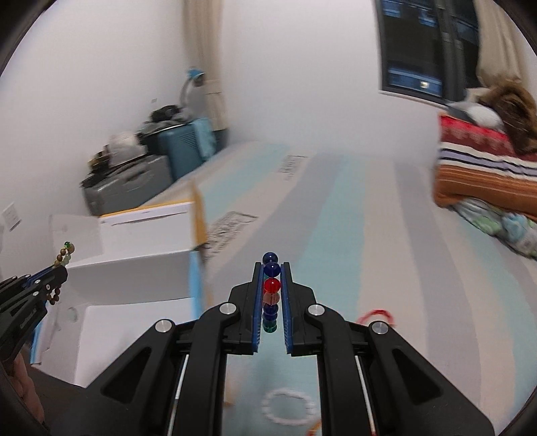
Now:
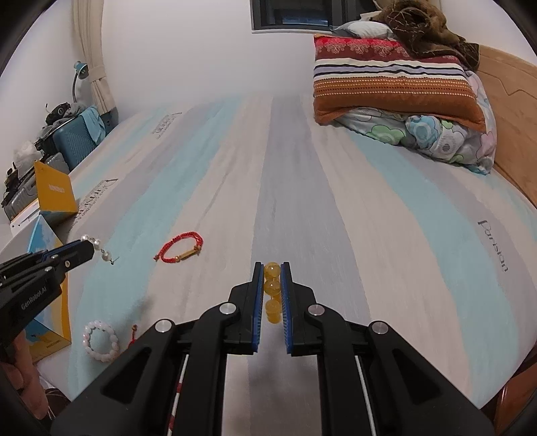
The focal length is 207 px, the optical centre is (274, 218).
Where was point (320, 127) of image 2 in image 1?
[438, 209]
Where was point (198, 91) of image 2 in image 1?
[321, 137]
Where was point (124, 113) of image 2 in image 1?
[236, 135]
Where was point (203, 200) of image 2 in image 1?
[376, 276]
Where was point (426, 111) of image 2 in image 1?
[519, 209]
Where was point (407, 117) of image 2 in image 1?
[505, 213]
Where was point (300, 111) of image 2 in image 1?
[420, 187]
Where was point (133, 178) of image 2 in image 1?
[279, 223]
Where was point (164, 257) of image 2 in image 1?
hidden
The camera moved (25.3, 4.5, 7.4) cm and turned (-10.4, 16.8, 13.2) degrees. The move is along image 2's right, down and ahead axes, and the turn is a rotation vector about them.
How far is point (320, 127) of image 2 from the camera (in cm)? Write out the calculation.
Same point in image 1: (438, 209)
Lens distortion: too large to triangulate
Estimated depth ~ 71.4 cm
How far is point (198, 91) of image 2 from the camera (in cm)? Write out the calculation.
Same point in image 1: (321, 137)
Lens distortion: too large to triangulate
Estimated depth ~ 96.0 cm
